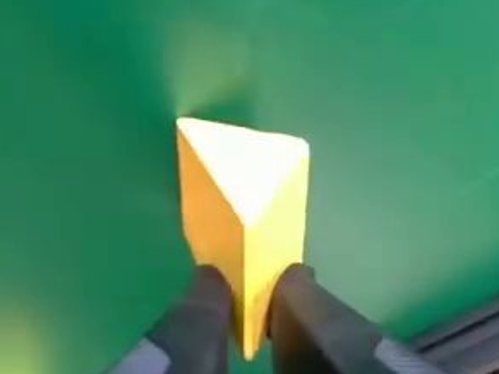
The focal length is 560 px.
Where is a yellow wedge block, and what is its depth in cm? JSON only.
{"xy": [242, 165], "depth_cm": 10.7}
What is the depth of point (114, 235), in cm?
13.5
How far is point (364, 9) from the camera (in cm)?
10.9
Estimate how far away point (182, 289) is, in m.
0.150
